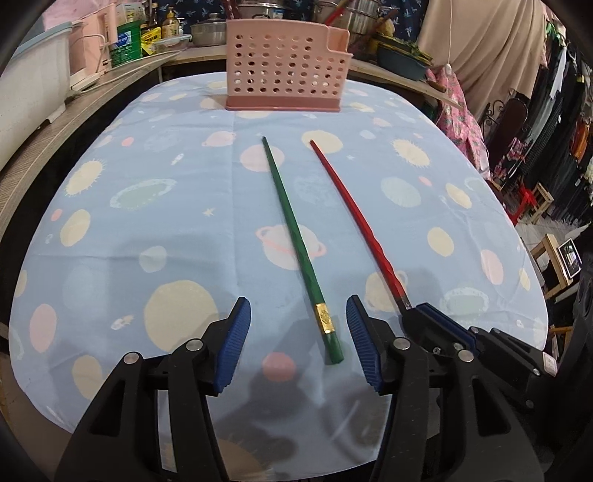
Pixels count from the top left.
I'd like the distance from the camera to the blue patterned tablecloth at pixel (166, 222). [mm] Reply in plain English.
Estimated at 169 mm.
I'd like the distance from the camera to the red chopstick at pixel (360, 219). [mm] Reply in plain English.
Estimated at 192 mm.
I'd like the distance from the camera to the green chopstick at pixel (300, 244). [mm] Reply in plain English.
Estimated at 169 mm.
